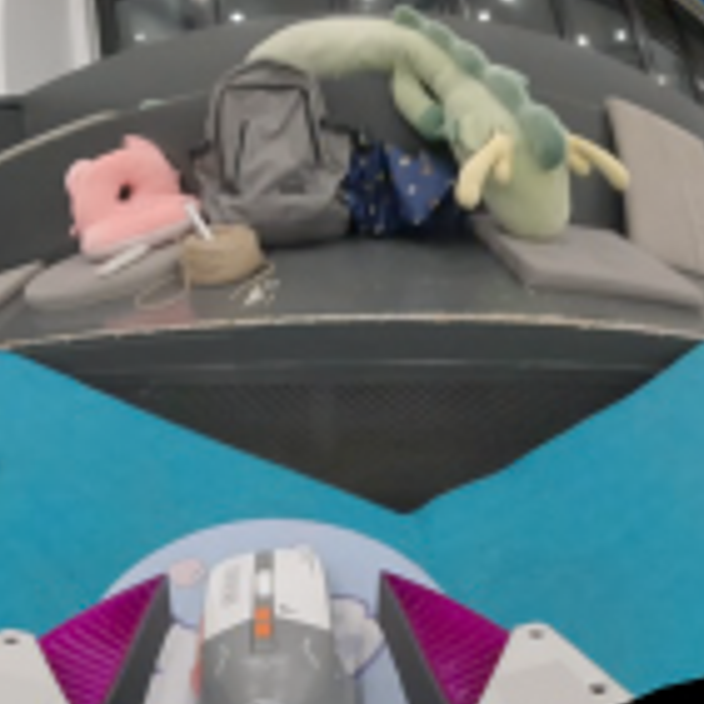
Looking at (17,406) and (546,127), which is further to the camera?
(546,127)

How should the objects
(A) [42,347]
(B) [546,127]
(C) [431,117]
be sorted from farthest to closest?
(C) [431,117] > (B) [546,127] > (A) [42,347]

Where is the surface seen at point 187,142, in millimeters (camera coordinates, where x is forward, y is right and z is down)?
(962, -385, -549)

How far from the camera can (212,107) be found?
0.797 m

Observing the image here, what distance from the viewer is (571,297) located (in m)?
0.633

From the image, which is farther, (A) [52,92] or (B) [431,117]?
(A) [52,92]

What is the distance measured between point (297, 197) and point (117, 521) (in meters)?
0.727

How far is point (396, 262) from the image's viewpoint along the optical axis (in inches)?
30.99

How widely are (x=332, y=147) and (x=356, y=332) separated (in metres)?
0.518

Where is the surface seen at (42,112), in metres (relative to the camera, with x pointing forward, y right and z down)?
(1.296, -1.227, -1.115)

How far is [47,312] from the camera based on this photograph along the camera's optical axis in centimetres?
69.5

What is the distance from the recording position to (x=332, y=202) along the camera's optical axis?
0.852m

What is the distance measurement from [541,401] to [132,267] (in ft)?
2.451

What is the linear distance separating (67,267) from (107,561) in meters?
0.903

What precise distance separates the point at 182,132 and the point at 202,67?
0.643m

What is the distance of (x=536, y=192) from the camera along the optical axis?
2.415ft

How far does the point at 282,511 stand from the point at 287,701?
0.498 ft

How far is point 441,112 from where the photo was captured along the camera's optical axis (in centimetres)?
84.5

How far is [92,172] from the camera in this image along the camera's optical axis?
85.4 cm

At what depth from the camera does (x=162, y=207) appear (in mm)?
903

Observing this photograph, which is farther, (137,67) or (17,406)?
(137,67)

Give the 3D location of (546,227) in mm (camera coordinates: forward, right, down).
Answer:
(784, 394, -257)

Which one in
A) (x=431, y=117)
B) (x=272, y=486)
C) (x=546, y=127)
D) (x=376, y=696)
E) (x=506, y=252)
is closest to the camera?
(x=376, y=696)
